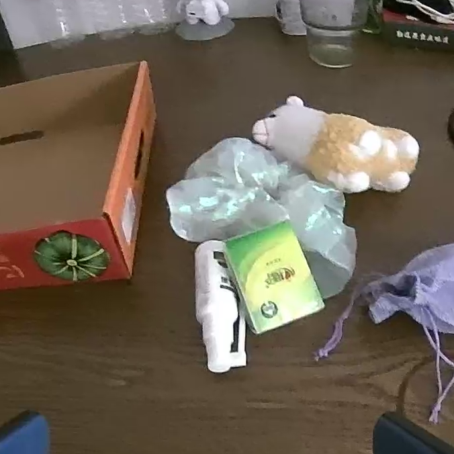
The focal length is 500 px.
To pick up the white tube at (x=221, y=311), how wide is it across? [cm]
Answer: 3.1 cm or so.
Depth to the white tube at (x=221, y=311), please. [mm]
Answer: It's about 329 mm away.
